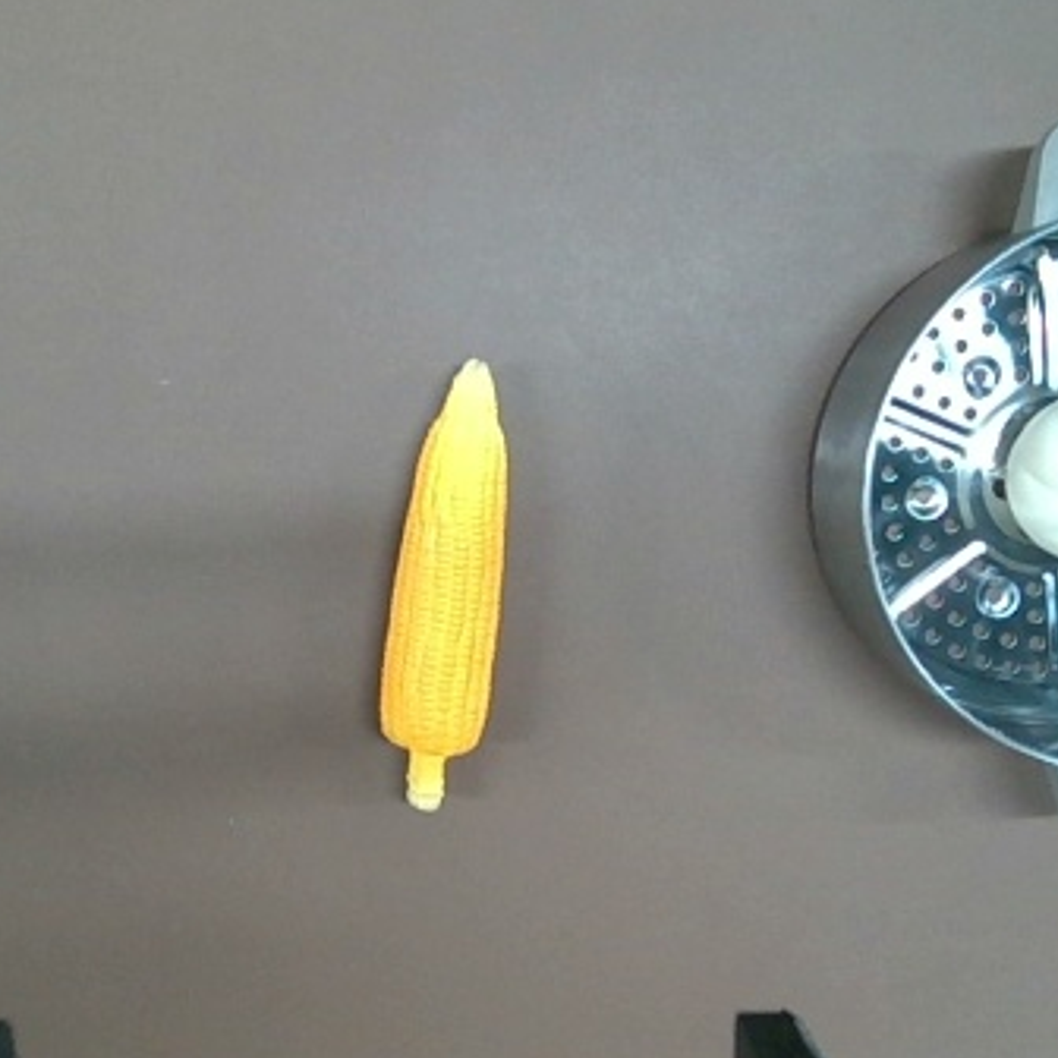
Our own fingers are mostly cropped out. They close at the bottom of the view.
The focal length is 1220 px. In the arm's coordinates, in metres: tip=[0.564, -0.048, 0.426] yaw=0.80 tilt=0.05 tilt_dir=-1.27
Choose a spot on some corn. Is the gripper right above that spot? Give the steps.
Corn: pixel (436, 650)
Where the gripper would land: (447, 587)
Error right in the image: about -0.005 m
Error up in the image: about -0.029 m
Image right, in the arm's axes = (cos(yaw), sin(yaw)) = (cos(0.80), sin(0.80)) = (0.697, 0.717)
Image up, in the arm's axes = (-sin(yaw), cos(yaw)) = (-0.717, 0.697)
Move = error right * image right + error up * image up = -0.005 * (0.697, 0.717) + (-0.029) * (-0.717, 0.697) = (0.017, -0.024) m
New position = tip + move = (0.564, -0.048) + (0.017, -0.024) = (0.581, -0.072) m
Length of the move = sqrt(0.017^2 + (-0.024)^2) = 0.029 m
Lined up (within 0.02 m)? 0.029 >= 0.02, so no
